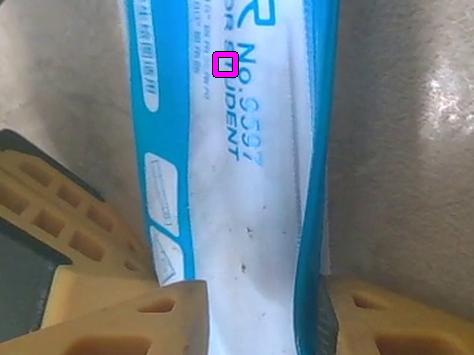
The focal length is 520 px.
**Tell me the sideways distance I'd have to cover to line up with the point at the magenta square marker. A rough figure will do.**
Left: 1 cm.

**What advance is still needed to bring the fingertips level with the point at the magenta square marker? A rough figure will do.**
2 cm.

